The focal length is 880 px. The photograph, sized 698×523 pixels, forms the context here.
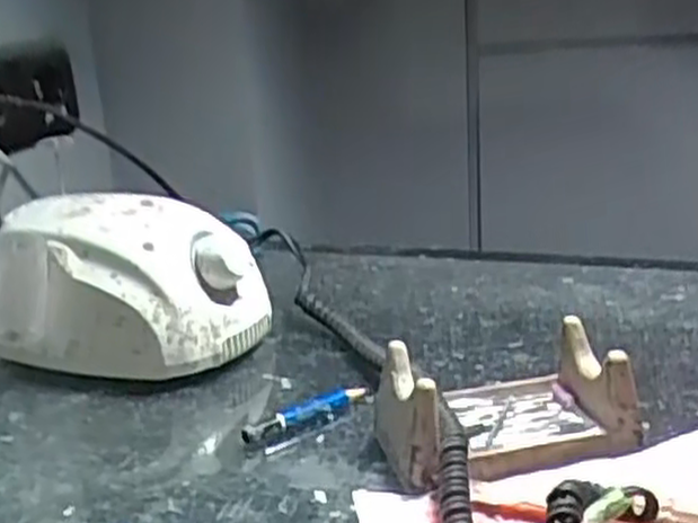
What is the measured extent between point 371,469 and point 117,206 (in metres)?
0.209

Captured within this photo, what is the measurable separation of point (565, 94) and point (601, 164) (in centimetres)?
14.1

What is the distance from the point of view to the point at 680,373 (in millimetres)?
435

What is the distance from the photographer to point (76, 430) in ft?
1.342

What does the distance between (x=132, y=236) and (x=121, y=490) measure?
14.6cm

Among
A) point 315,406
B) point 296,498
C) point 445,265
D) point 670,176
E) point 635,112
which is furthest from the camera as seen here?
point 670,176

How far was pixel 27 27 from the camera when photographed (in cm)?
76.9

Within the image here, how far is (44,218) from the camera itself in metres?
0.474

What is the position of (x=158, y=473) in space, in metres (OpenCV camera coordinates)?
(-0.080, 0.090, 0.370)

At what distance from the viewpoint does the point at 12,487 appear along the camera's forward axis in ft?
1.199

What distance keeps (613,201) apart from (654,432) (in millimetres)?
717

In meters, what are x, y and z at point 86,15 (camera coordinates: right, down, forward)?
(-0.227, -0.213, 0.756)

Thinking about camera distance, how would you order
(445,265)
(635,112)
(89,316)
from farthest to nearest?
(635,112) → (445,265) → (89,316)

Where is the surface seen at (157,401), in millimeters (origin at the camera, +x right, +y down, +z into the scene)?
(-95, 69, 432)

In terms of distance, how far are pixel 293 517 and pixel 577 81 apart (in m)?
0.648

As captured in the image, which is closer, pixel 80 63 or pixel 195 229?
pixel 195 229

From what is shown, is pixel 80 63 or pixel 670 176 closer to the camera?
pixel 80 63

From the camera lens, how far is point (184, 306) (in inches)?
17.47

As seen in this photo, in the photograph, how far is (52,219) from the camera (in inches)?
18.56

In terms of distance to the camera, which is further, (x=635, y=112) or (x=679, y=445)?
(x=635, y=112)

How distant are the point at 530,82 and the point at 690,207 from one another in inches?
14.60

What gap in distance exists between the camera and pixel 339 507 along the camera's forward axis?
0.335 m

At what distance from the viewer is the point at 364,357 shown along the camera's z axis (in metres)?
0.458
